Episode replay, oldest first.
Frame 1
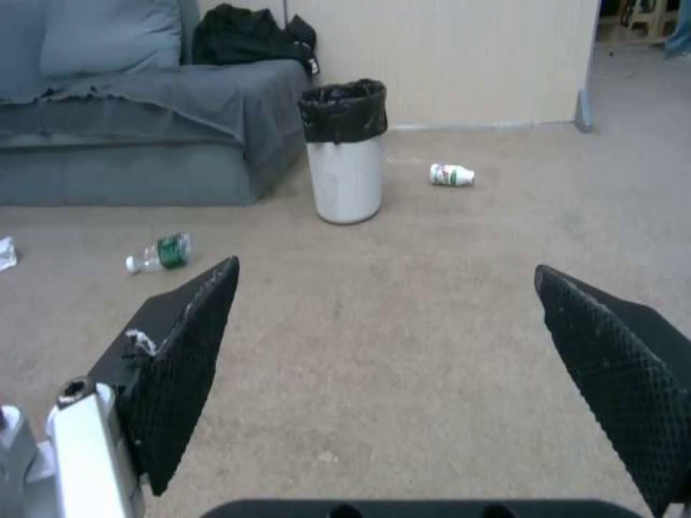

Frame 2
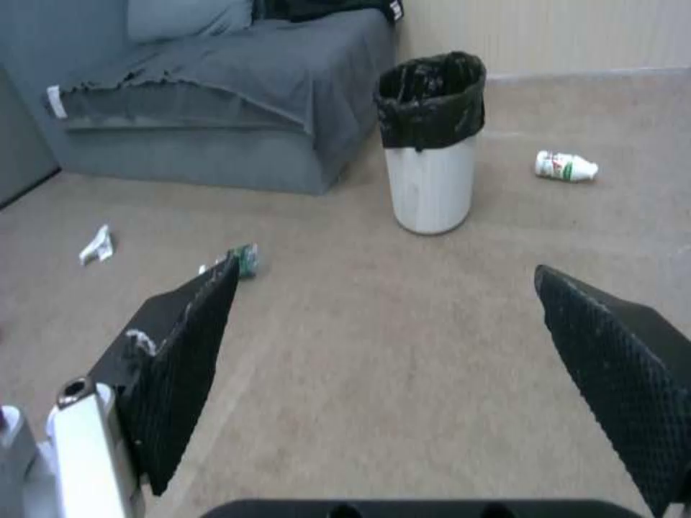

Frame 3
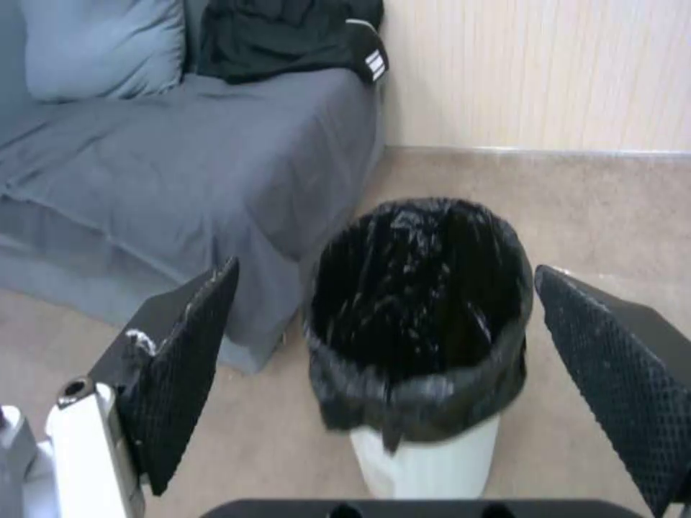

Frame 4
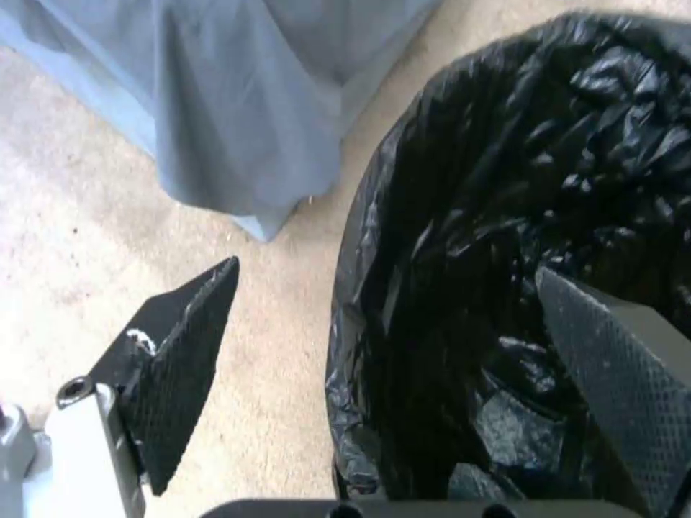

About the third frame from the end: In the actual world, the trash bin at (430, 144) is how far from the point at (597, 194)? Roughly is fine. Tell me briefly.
Somewhere around 46 cm.

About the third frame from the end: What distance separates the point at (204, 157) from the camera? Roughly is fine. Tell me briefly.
About 122 cm from the camera.

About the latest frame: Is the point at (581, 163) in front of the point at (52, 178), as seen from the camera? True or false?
True.

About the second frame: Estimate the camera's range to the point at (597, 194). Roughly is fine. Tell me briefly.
The camera is 86 cm from the point at (597, 194).

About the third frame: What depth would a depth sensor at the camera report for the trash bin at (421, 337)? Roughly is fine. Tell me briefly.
57 cm.

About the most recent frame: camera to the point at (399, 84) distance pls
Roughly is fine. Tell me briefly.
It's 58 cm away.

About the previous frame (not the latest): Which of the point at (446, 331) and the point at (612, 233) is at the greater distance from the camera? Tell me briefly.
Farther: the point at (612, 233)

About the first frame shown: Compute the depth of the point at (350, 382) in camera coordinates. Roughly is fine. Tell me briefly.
The depth is 59 cm.

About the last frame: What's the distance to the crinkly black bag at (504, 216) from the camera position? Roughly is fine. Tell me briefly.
The crinkly black bag at (504, 216) sits about 25 cm away.

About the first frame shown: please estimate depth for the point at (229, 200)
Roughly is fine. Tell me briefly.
Roughly 119 cm.

